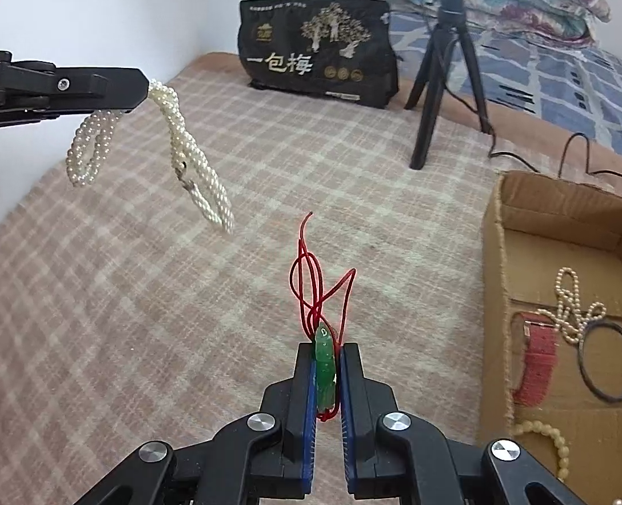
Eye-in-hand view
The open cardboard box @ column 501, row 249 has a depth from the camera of 7.7 in.
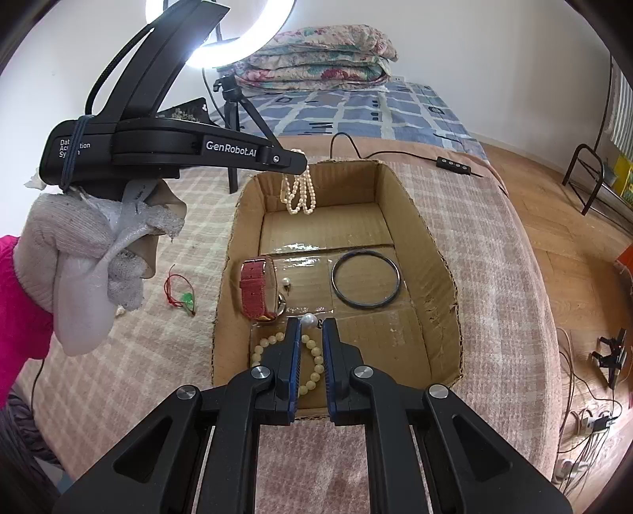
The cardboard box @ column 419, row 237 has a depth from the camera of 8.1 in.
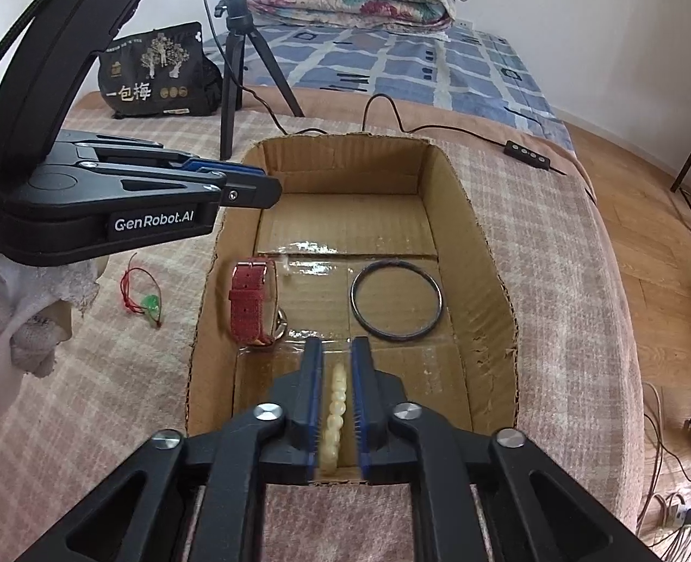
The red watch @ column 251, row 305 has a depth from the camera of 7.2 in.
